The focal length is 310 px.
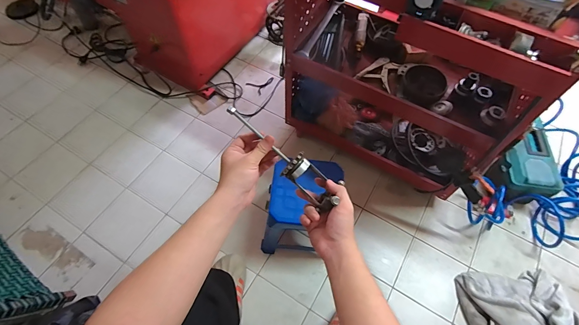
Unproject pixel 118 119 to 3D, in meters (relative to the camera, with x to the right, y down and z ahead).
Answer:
(-0.778, -0.197, 1.396)

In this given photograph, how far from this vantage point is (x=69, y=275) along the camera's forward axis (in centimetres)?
103.5

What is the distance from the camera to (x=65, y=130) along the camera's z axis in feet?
4.458

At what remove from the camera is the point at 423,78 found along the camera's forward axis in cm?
103.0

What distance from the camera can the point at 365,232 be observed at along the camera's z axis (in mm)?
1157

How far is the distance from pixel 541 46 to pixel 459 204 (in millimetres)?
670

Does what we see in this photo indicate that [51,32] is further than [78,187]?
Yes

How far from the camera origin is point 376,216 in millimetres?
1199

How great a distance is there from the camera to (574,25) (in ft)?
2.296

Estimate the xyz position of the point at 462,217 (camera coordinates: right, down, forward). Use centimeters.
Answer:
(64.6, 20.5, 114.1)

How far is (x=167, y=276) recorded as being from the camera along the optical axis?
41.0 cm

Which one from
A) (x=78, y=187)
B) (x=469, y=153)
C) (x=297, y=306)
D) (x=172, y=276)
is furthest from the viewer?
(x=78, y=187)

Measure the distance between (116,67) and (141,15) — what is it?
397 millimetres

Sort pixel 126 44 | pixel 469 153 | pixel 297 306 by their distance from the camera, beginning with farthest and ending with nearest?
1. pixel 126 44
2. pixel 297 306
3. pixel 469 153

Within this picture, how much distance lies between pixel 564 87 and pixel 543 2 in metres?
0.177

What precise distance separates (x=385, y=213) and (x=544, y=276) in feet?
1.746

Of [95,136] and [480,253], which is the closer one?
[480,253]

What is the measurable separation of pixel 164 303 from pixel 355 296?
261mm

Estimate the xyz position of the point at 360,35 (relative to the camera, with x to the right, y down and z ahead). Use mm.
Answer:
(242, -434, 1044)

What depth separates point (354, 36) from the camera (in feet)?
3.483

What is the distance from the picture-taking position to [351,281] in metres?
0.455

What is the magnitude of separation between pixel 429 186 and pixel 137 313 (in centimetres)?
102.6

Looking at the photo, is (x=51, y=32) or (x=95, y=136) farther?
(x=51, y=32)
